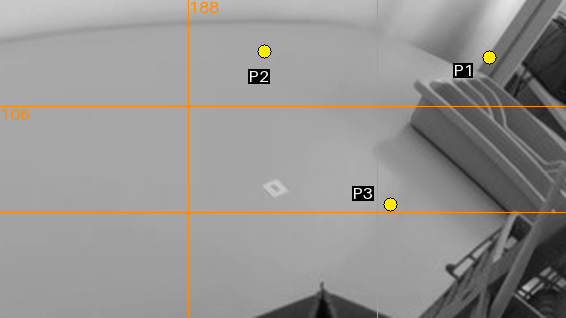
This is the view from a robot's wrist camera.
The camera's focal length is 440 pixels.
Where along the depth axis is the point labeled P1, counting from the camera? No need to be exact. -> 91 cm.
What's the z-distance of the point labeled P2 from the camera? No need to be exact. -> 54 cm.
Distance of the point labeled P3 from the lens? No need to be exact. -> 40 cm.
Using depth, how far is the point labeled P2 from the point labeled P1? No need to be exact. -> 62 cm.
